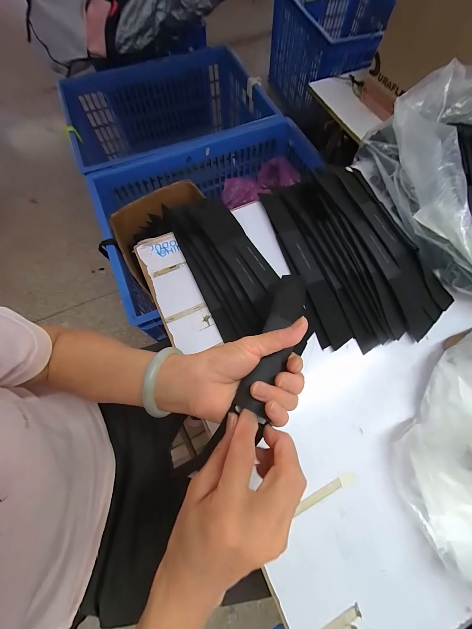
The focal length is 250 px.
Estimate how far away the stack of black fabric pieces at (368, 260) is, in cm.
40.2
